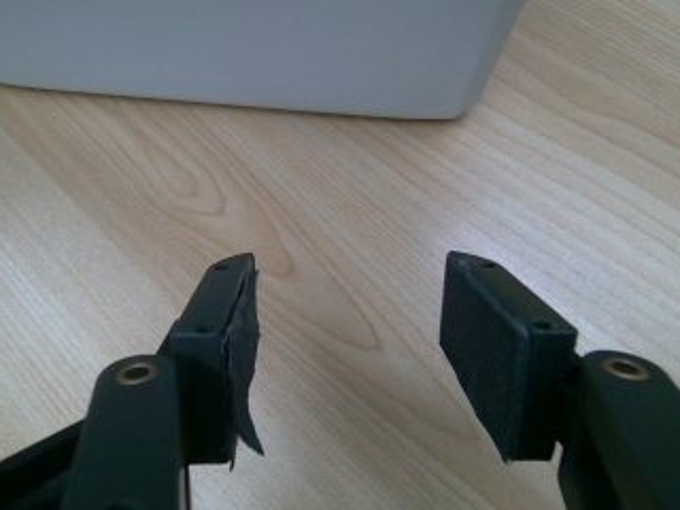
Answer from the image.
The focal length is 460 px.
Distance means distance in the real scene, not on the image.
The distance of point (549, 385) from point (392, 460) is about 0.085m.
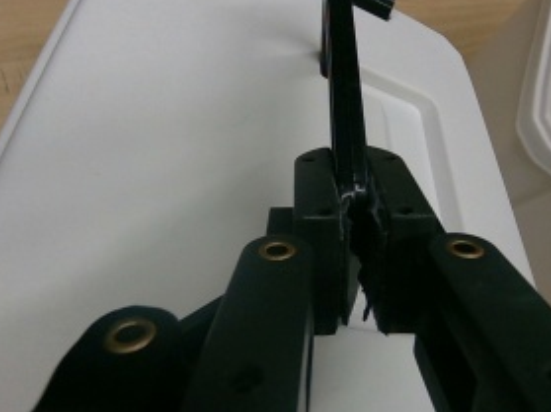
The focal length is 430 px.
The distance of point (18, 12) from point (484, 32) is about 0.426m.
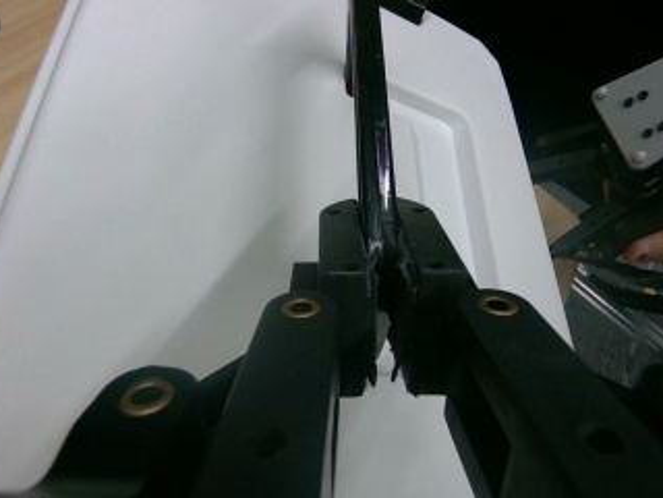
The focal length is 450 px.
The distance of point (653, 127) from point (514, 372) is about 0.237m.
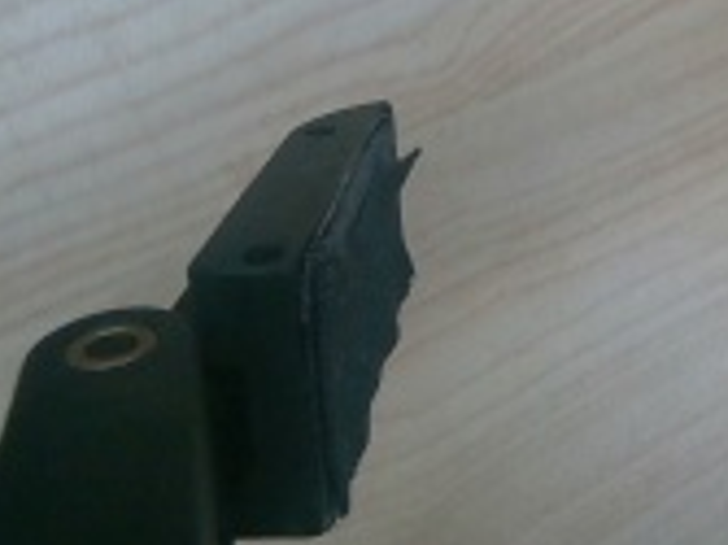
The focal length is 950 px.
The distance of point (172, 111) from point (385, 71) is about 0.042m.
